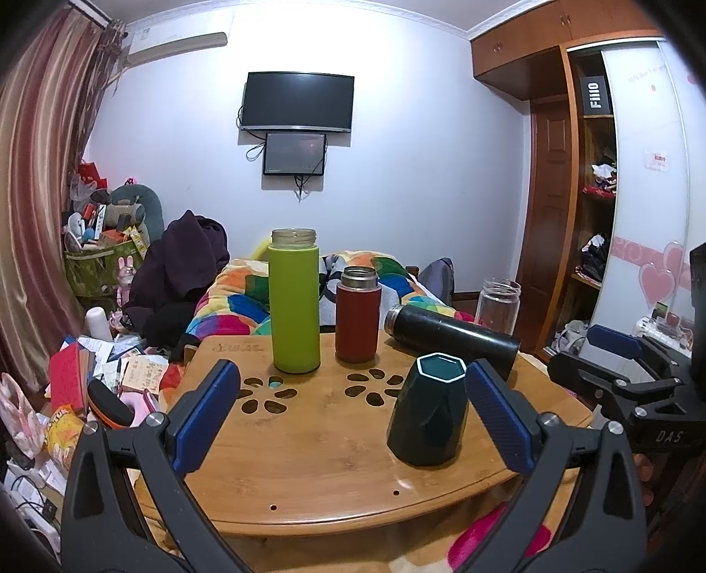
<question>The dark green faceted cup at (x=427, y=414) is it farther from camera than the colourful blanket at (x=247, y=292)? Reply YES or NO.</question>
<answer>NO</answer>
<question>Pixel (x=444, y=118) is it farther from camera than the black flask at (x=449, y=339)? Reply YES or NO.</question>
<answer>YES</answer>
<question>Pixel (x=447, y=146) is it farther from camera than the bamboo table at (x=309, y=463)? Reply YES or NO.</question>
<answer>YES</answer>
